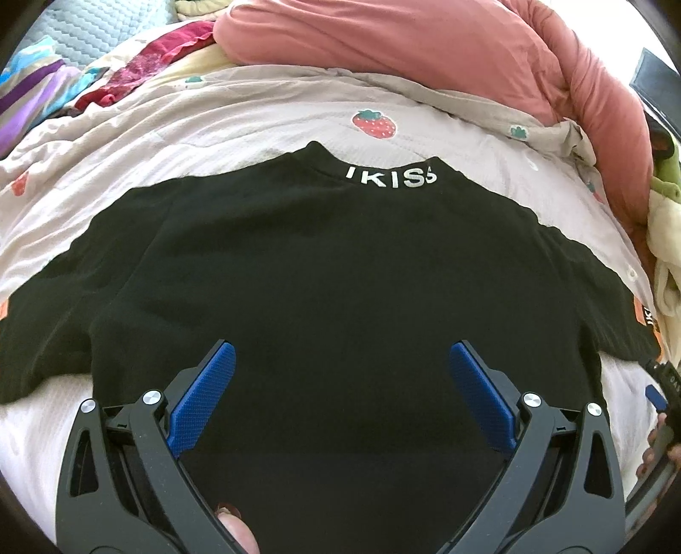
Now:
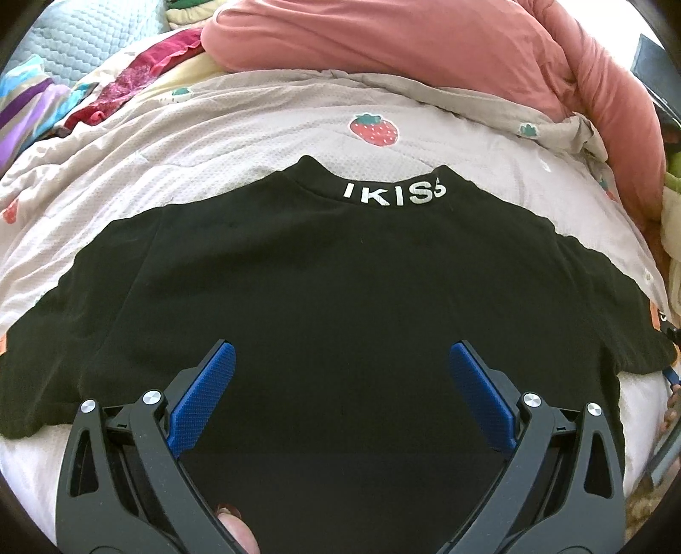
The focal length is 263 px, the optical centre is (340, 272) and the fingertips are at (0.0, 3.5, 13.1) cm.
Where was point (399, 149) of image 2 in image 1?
[396, 142]
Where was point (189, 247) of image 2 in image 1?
[207, 212]
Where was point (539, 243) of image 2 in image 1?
[520, 229]
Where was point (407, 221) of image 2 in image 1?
[401, 201]
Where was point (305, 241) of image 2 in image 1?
[311, 211]
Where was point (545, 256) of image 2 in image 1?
[526, 240]
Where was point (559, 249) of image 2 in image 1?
[540, 237]
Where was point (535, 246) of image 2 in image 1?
[516, 230]
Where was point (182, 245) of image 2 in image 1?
[200, 210]
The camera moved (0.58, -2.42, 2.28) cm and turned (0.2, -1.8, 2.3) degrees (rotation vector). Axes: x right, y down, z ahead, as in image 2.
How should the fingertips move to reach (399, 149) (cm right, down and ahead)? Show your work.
In image 1: (396, 142)
Lens distortion: too large to triangulate
Estimated depth: about 25.5 cm
Right of the camera: about 6.4 cm
Down from the camera: about -13.1 cm
From the fingertips = (right, down, depth) - fingertips = (6.4, -13.1, 25.5) - (0.0, 3.5, 13.1) = (6.4, -16.6, 12.4) cm
Would the fingertips close on that exact spot? no
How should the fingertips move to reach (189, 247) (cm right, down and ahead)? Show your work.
In image 1: (207, 212)
Lens distortion: too large to triangulate
Estimated depth: about 15.8 cm
Right of the camera: about -10.3 cm
Down from the camera: about -1.7 cm
From the fingertips = (right, down, depth) - fingertips = (-10.3, -1.7, 15.8) - (0.0, 3.5, 13.1) = (-10.3, -5.2, 2.7) cm
Would the fingertips close on that exact spot? no
